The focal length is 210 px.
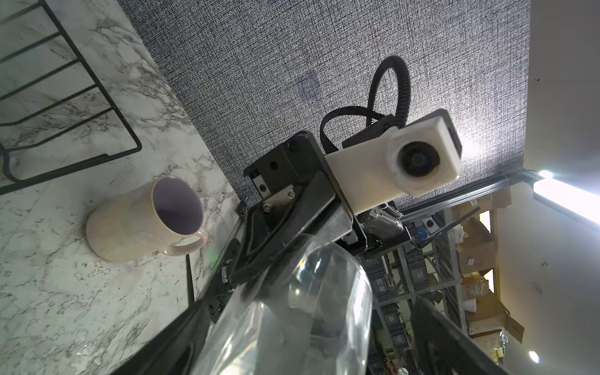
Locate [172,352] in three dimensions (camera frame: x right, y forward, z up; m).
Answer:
(-0.046, 0.070, -0.050)

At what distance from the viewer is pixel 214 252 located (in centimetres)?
49.5

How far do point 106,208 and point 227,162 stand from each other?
17.78 inches

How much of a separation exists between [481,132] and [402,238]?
1.692ft

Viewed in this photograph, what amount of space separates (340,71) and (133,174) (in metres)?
0.55

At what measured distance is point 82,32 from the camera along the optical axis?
372 mm

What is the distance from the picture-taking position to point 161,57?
22.94 inches

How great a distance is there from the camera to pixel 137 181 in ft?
1.23

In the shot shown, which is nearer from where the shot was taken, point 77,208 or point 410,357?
point 410,357

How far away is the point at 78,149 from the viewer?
305 mm

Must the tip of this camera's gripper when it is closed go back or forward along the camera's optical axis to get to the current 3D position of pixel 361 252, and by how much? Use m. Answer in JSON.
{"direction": "forward", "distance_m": 0.072}

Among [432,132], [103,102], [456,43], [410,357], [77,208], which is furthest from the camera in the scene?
[456,43]

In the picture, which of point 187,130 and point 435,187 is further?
point 187,130

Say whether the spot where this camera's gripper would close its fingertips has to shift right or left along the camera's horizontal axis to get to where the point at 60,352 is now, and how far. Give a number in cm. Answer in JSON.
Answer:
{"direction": "left", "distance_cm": 26.4}

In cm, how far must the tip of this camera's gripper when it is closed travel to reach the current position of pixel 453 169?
10.3

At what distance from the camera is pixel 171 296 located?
35.8 cm

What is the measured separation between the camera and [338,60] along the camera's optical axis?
589 mm

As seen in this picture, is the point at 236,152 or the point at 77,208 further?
the point at 236,152

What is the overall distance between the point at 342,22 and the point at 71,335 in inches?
29.27

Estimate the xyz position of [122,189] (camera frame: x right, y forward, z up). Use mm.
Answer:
(-306, 343, 5)

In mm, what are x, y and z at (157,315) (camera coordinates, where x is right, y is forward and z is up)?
(-236, 327, -180)

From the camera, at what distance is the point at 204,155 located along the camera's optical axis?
0.59m

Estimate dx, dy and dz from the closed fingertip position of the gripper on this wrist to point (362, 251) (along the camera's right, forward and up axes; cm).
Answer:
(4.4, 7.2, 0.7)

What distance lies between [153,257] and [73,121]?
223mm

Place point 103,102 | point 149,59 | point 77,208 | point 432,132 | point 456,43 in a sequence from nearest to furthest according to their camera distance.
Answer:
point 432,132
point 77,208
point 103,102
point 149,59
point 456,43

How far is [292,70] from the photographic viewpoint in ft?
1.96

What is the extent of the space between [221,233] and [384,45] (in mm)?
646
